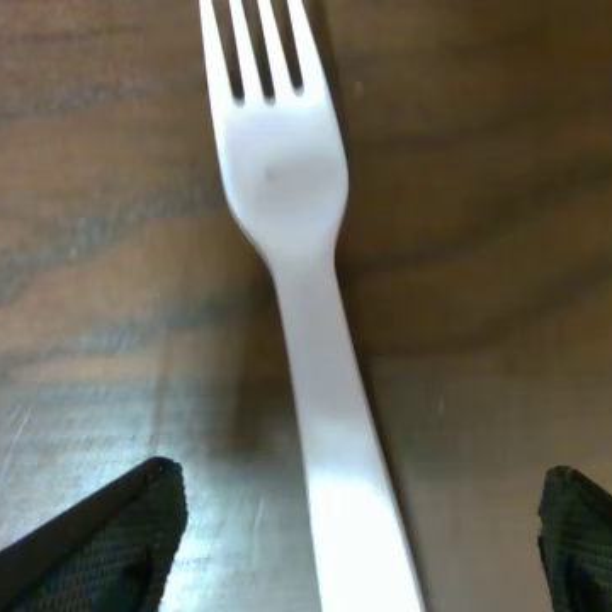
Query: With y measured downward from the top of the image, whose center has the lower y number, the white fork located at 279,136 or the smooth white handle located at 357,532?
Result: The white fork.
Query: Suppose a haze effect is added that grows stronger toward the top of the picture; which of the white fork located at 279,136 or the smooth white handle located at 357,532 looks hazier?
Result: The white fork.
